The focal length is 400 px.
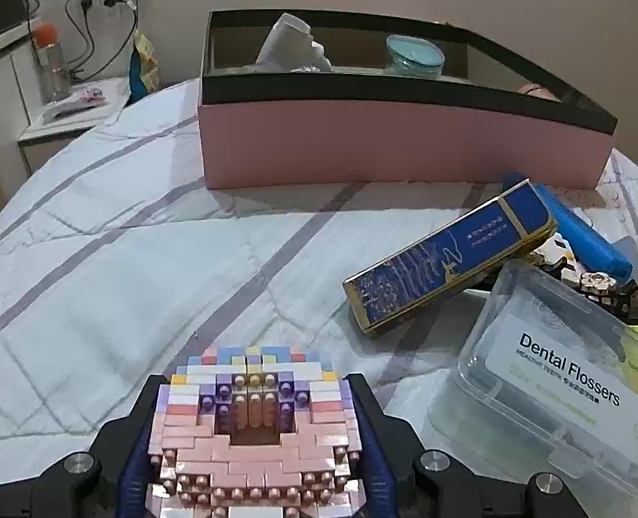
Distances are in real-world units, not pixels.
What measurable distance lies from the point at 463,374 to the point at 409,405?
1.02 inches

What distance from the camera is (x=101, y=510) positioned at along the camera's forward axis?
58 mm

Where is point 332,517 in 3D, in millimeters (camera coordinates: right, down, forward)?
(5, 56, 75)

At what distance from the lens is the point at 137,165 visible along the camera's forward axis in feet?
0.670

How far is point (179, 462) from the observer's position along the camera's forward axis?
0.248 ft

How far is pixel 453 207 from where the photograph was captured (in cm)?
20.2

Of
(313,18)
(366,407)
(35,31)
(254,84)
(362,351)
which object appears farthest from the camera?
(35,31)

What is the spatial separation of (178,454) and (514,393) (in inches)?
3.26

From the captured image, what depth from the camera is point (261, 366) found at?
102 millimetres

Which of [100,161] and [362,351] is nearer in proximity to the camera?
[362,351]

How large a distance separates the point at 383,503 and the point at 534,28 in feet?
5.840

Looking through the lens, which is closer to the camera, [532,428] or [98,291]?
[532,428]

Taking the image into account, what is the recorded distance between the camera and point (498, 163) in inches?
8.62

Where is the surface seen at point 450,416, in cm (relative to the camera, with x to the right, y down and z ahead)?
(4.2, 4.7, 11.4)

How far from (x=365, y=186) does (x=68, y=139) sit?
3.182 feet

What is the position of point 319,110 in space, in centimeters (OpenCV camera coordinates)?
(0.2, -6.9, 17.9)

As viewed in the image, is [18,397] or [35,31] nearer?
[18,397]

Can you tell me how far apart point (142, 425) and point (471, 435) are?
9.3 centimetres

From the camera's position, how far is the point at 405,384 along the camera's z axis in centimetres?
12.2

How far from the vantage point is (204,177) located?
0.658 ft

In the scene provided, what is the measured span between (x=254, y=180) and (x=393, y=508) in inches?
6.40

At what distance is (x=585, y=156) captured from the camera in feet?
0.744

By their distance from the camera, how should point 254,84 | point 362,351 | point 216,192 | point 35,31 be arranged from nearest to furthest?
point 362,351, point 254,84, point 216,192, point 35,31
